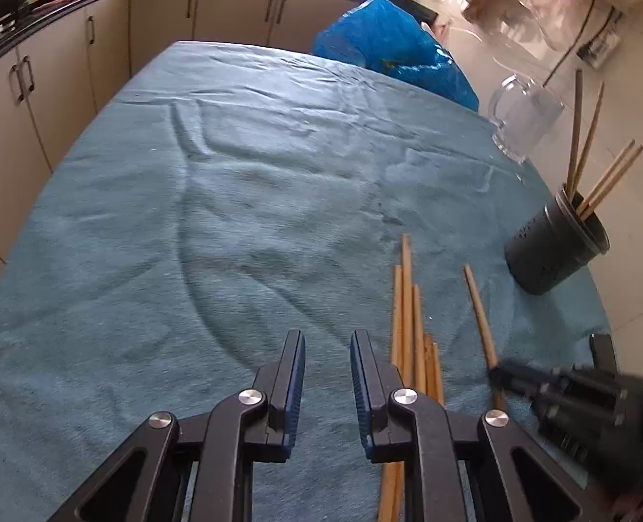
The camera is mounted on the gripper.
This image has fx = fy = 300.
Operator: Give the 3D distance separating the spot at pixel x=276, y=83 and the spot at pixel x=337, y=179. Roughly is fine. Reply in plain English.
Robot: Estimated: 19 centimetres.
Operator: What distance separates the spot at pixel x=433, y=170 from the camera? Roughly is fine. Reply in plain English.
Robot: That's 32 centimetres.
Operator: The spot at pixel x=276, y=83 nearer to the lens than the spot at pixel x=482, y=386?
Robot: no
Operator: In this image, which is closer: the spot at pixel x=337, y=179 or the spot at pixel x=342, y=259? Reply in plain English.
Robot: Pretty sure it's the spot at pixel x=342, y=259.
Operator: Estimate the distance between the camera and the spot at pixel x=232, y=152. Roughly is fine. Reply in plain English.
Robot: Depth: 25 centimetres.
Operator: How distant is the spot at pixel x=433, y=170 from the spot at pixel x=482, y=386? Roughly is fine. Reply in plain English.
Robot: Just about 24 centimetres.
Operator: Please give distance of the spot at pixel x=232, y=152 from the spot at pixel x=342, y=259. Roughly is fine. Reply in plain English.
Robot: That's roughly 14 centimetres.
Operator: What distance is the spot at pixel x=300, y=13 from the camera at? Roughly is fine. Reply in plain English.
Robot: Approximately 99 centimetres.
